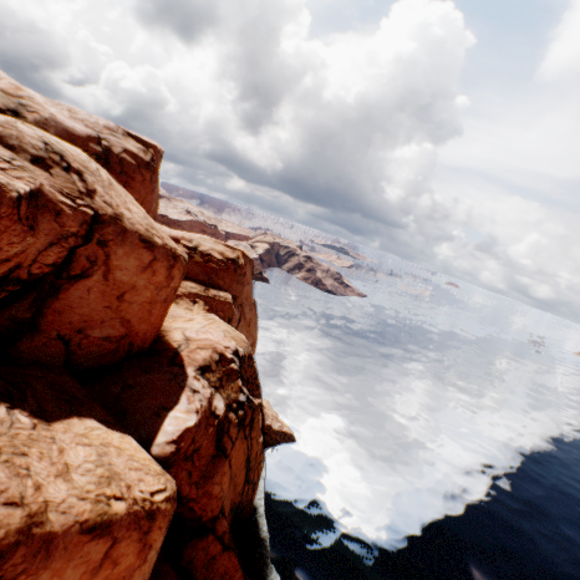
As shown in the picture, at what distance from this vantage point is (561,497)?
56.9 meters

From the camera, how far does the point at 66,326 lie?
74.2 feet

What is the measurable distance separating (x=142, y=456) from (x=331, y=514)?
88.7 ft

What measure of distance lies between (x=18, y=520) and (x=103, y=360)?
523 inches

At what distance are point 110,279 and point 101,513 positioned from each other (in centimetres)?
1306

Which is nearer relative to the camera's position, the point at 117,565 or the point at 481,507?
the point at 117,565

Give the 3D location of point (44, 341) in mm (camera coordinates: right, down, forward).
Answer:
(-13698, 2928, 22106)

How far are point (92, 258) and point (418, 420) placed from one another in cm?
5976

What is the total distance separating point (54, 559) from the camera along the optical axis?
1336 cm

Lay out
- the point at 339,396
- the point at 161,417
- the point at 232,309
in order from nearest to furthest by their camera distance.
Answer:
1. the point at 161,417
2. the point at 232,309
3. the point at 339,396

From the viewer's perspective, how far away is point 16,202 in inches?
696

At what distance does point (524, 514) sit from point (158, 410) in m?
50.6

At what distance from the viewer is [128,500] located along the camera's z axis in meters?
16.1

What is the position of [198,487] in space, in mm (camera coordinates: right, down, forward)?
(-5431, 11752, 23277)

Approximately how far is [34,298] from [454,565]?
4269cm

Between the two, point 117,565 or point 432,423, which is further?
point 432,423

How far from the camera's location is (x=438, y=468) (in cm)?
5360

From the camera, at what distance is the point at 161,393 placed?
2422 centimetres

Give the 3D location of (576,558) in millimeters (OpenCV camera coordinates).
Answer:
(32720, 30692, 44530)

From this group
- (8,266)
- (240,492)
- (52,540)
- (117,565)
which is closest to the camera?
(52,540)

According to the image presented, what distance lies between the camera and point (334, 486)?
142 ft

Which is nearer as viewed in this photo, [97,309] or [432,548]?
[97,309]

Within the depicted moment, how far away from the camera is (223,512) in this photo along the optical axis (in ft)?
85.6
